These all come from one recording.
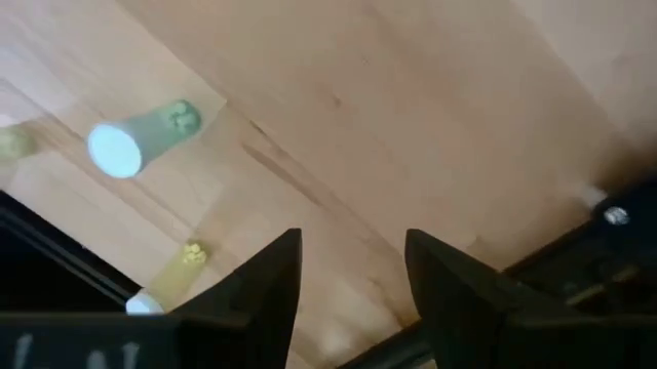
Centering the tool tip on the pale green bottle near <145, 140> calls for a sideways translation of 9.7 centimetres to the left.
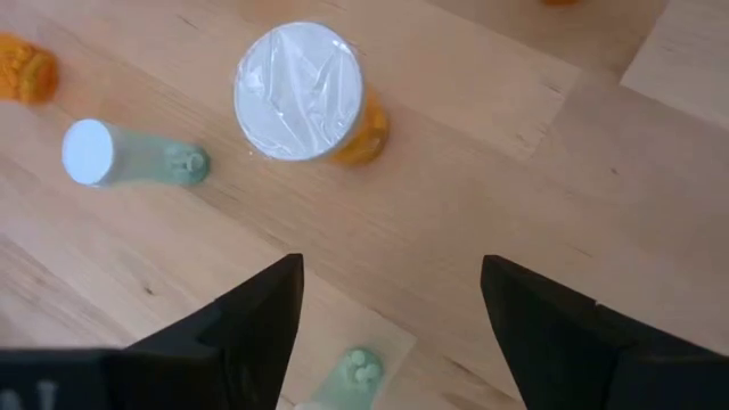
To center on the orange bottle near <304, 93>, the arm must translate left.
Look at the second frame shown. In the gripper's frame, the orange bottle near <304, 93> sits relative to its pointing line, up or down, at 4.8 centimetres up.
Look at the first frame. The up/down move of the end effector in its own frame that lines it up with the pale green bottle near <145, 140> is 2.0 centimetres up.
